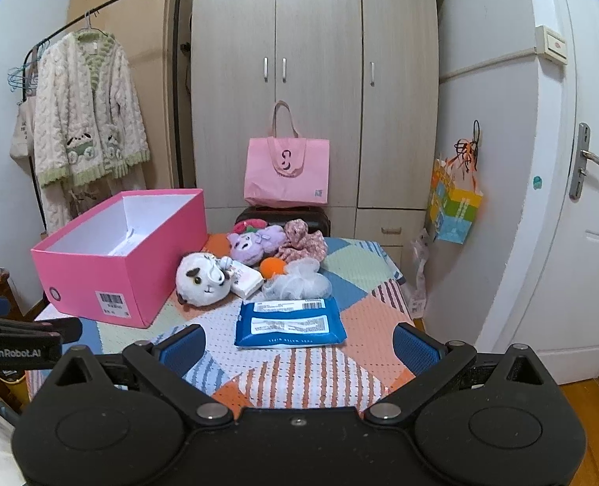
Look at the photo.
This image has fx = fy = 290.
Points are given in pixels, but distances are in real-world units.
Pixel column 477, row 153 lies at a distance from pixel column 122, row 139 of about 137.9 cm.
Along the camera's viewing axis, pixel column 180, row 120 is 125.3 cm out.
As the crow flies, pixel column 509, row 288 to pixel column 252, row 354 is 75.2 cm.
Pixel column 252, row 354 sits 30.9 cm from the camera.
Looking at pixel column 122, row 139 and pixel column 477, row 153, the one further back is pixel column 122, row 139.
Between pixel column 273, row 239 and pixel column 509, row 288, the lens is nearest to pixel column 273, row 239.
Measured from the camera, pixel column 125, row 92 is 95.4 cm away.
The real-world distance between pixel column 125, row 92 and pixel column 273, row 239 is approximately 104.8 cm.
